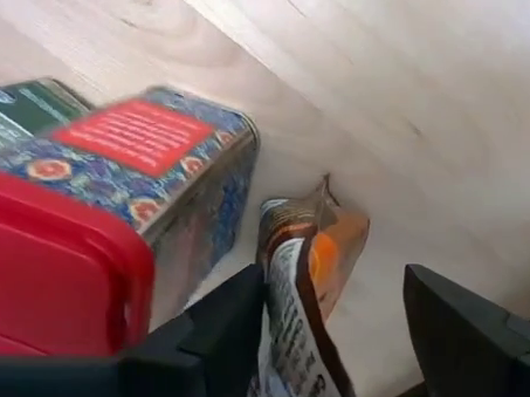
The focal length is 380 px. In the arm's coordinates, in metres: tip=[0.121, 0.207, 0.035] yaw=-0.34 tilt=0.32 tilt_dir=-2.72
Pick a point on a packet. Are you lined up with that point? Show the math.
Packet: at (312, 233)
Going straight down, the gripper lands at: (334, 275)
Offset right in the picture: about -0.007 m
Offset up in the picture: about 0.012 m
Picture right, in the arm's axes = (cos(yaw), sin(yaw)) = (cos(-0.34), sin(-0.34)) = (0.943, -0.333)
Picture up, in the arm's axes = (-sin(yaw), cos(yaw)) = (0.333, 0.943)
Move = offset right * picture right + offset up * picture up = -0.007 * (0.943, -0.333) + 0.012 * (0.333, 0.943) = (-0.003, 0.014) m
Goal = tip + move = (0.121, 0.207) + (-0.003, 0.014) = (0.118, 0.221) m
Distance to move = sqrt((-0.003)^2 + 0.014^2) = 0.014 m
Lined up (within 0.02 m)? 0.014 < 0.02, so yes
